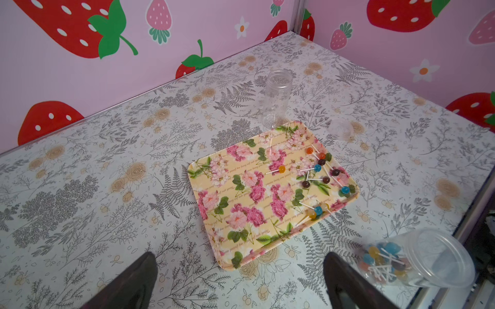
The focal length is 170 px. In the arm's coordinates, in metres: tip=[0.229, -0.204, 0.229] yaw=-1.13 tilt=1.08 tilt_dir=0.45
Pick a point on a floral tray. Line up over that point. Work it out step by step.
Floral tray: at (241, 192)
Going straight down, the gripper lands at: (244, 277)
Error right in the picture ≈ -0.005 m
Error up in the picture ≈ 0.132 m
Picture right, in the arm's axes = (cos(yaw), sin(yaw)) = (cos(-1.13), sin(-1.13)) = (0.427, -0.904)
Picture up, in the arm's axes = (-sin(yaw), cos(yaw)) = (0.904, 0.427)
Move = error right × picture right + error up × picture up = -0.005 × (0.427, -0.904) + 0.132 × (0.904, 0.427) = (0.117, 0.061) m
Goal = tip + move = (0.229, -0.204) + (0.117, 0.061) = (0.346, -0.143) m
Distance to move = √(0.117² + 0.061²) = 0.132 m
Lined up to begin with (within 0.02 m)? 0.132 ≥ 0.02, so no
